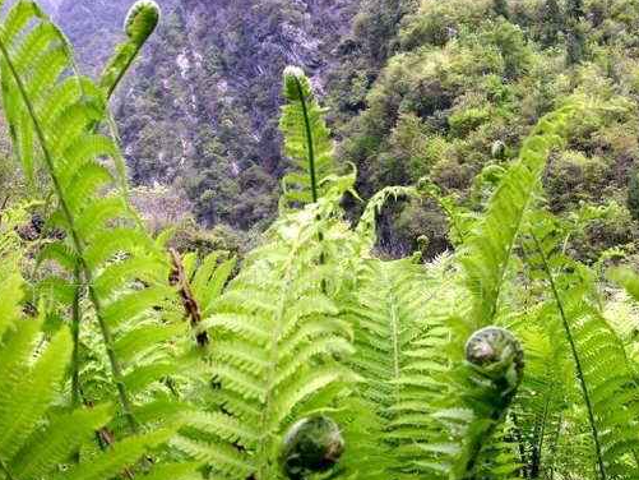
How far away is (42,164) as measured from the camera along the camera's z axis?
576 mm

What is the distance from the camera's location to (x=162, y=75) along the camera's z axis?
4121 centimetres

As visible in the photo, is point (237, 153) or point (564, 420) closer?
point (564, 420)

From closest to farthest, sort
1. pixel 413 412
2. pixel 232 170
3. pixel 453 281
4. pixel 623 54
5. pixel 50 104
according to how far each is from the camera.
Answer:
pixel 50 104 < pixel 413 412 < pixel 453 281 < pixel 623 54 < pixel 232 170

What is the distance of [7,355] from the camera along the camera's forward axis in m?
0.38

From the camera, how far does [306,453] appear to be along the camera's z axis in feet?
1.27

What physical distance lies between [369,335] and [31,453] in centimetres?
57

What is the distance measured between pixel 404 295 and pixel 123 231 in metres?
0.54

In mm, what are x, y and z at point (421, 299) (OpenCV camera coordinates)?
(168, 98, 927)

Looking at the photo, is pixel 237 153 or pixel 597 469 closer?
pixel 597 469

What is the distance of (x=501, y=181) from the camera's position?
57cm

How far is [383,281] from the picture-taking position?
97 cm

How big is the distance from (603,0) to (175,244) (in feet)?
60.2

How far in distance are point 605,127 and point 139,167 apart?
27.7 metres

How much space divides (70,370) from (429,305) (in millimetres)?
552

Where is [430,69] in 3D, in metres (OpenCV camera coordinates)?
(4.17, -6.42, 21.24)

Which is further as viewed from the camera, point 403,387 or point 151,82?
point 151,82

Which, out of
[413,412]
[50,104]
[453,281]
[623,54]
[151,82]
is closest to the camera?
[50,104]

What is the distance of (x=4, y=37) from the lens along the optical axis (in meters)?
0.54

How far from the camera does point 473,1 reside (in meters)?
23.9

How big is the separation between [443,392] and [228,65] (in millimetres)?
41343

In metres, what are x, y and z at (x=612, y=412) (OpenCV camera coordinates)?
(0.40, 0.24, 0.78)

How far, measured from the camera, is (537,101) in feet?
58.4
